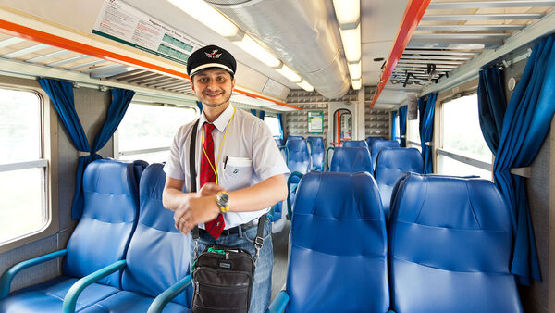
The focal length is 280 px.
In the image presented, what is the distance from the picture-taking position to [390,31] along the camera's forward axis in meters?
4.23

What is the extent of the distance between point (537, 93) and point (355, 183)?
1.18 metres

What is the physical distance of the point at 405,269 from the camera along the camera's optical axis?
168 cm

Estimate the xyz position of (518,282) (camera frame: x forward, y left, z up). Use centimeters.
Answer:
(175, -152, -80)

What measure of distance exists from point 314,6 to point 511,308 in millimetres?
2173

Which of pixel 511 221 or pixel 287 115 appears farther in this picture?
pixel 287 115

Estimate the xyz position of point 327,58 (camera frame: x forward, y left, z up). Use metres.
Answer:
(3.22, -0.59, 1.14)

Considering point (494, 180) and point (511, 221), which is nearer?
point (511, 221)

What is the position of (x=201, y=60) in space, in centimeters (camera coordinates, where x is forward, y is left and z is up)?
(117, 32, 41)

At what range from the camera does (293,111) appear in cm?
1160

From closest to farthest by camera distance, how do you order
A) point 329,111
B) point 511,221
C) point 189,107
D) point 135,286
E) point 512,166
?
1. point 511,221
2. point 512,166
3. point 135,286
4. point 189,107
5. point 329,111

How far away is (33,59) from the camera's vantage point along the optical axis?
250 centimetres

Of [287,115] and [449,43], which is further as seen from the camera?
[287,115]

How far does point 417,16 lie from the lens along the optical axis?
122 cm

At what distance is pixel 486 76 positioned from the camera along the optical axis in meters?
2.41

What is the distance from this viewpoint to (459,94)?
3607 millimetres

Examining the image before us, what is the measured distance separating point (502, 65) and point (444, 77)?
1.62m

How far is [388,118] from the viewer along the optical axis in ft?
34.7

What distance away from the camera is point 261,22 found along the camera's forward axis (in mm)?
1787

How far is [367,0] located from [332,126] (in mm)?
7803

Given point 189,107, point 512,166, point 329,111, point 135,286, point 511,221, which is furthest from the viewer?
point 329,111

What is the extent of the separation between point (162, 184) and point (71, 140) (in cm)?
176

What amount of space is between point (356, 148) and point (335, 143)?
692cm
